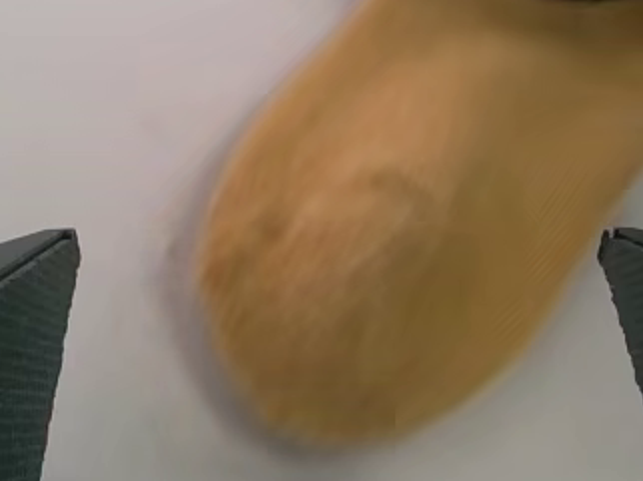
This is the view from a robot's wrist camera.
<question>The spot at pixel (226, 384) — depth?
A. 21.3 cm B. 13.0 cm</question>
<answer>B</answer>
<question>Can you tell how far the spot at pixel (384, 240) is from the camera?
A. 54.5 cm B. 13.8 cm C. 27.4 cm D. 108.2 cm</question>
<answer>B</answer>
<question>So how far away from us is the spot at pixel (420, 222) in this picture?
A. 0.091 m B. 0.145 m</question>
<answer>B</answer>
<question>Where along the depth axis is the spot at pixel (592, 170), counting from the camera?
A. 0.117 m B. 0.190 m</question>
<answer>B</answer>
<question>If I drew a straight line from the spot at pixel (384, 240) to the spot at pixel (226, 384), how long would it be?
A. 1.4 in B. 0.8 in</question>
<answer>A</answer>
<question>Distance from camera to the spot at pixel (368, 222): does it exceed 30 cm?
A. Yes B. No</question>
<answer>B</answer>
